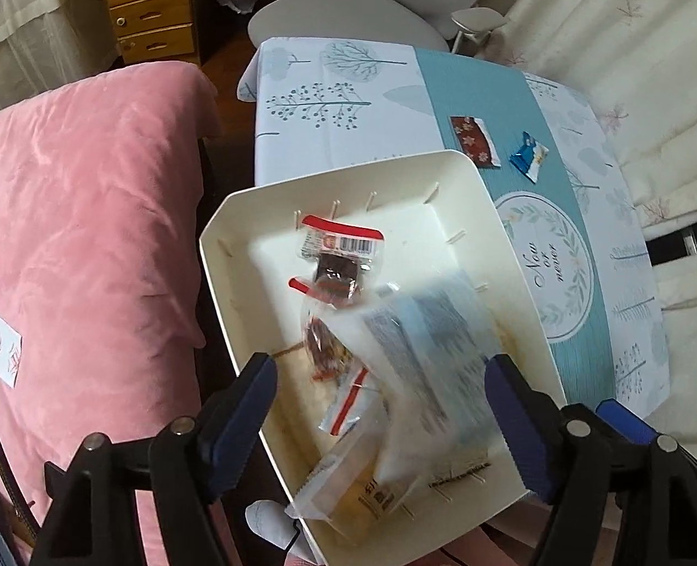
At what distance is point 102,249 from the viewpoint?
404 millimetres

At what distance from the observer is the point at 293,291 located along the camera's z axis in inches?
12.57

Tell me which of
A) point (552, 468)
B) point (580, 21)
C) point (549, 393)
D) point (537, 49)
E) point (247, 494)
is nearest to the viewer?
point (552, 468)

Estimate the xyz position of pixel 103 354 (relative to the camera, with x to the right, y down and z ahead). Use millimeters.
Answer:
(-345, 102, 375)

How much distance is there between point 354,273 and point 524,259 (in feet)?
0.71

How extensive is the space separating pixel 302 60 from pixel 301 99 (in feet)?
0.26

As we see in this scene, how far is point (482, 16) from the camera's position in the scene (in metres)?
0.48

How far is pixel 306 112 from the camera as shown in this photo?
14.64 inches

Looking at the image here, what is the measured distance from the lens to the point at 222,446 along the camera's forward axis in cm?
7.7

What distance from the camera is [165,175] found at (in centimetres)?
48.1

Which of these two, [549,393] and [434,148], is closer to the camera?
[549,393]

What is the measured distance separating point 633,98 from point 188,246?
0.90 meters

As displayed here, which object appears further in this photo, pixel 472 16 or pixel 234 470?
pixel 472 16

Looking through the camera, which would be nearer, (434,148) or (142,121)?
(434,148)

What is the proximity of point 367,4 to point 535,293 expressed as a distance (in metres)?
0.89

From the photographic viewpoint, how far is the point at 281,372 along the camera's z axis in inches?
11.50

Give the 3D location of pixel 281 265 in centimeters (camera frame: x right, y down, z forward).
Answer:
(-6.4, -1.7, 32.3)

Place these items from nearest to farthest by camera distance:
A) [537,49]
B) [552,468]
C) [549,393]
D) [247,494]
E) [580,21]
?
[552,468], [549,393], [580,21], [537,49], [247,494]

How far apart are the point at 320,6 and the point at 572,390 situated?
1012mm

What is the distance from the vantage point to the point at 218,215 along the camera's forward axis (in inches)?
10.03

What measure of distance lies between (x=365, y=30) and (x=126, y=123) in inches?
24.00

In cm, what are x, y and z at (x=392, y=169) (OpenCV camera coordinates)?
(3.8, -10.0, 28.7)

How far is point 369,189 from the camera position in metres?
0.31
